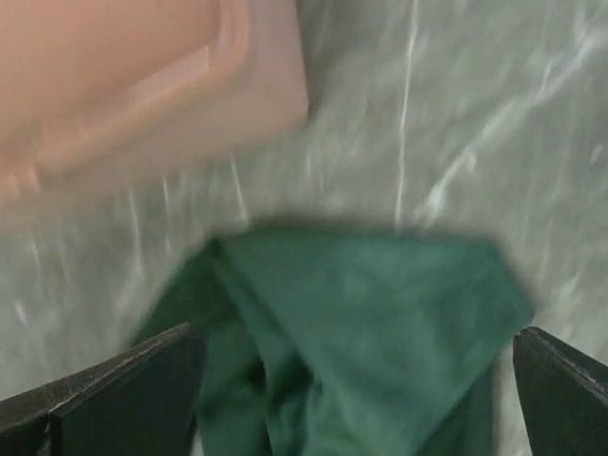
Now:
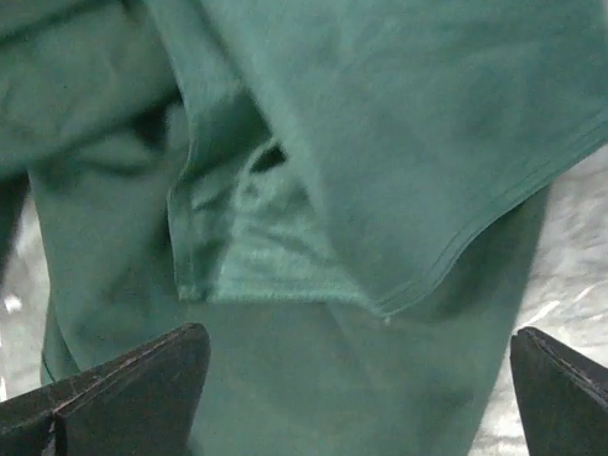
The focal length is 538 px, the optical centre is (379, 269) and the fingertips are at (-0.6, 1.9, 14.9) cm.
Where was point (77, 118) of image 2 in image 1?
[216, 377]
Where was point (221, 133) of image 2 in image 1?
[284, 373]
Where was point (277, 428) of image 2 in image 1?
out of view
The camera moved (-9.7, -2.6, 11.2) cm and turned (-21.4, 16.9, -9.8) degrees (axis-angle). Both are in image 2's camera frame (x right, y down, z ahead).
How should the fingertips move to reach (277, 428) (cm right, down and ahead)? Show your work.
Same point in image 1: out of view, so can't triangulate
Estimated depth ≈ 24.5 cm
Right of the camera = (x − centre x) × depth ÷ focal length = (277 − 379) × 24.5 ÷ 538 = -4.6 cm
Down from the camera = (y − centre y) × depth ÷ focal length = (428 − 269) × 24.5 ÷ 538 = 7.2 cm
From the fingertips = (right, down, depth) − fingertips = (-4.6, 7.2, 24.5) − (-0.6, 1.9, 14.9) = (-4.0, 5.3, 9.6) cm
Is that point where the fingertips would close? no
